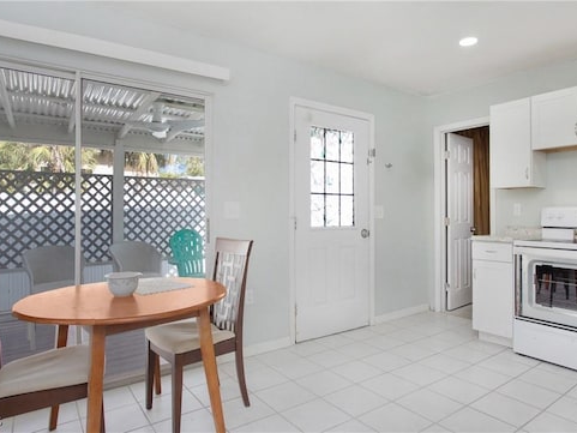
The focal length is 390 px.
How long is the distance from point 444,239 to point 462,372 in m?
1.94

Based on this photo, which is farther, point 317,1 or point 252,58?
point 252,58

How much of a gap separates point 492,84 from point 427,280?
2257 millimetres

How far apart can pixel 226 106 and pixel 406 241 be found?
2.46 meters

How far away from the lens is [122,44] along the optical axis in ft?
8.83

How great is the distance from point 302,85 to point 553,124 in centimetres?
216

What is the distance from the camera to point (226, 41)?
3.11 meters

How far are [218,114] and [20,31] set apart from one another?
4.15ft

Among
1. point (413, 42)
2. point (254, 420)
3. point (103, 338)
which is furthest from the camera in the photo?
point (413, 42)

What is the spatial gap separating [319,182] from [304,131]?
0.50 m

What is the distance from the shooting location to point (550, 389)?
2.43 m

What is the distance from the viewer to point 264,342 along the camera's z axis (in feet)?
10.8

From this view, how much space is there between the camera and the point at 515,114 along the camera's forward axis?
3.38 m

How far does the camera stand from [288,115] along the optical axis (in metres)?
3.44

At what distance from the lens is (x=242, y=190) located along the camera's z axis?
3.20 meters

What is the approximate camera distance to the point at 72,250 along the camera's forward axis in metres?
2.59

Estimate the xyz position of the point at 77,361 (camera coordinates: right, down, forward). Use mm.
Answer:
(-940, 650, 1814)

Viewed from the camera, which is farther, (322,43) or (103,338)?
(322,43)

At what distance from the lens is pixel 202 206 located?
3.05 meters

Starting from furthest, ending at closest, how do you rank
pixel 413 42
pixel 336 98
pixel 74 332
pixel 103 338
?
pixel 336 98
pixel 413 42
pixel 74 332
pixel 103 338

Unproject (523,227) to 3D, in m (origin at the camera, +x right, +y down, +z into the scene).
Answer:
(2.28, 0.10, 3.62)

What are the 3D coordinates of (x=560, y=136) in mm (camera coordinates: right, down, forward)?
(2251, -665, 3063)

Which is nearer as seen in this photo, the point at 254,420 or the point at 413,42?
the point at 254,420
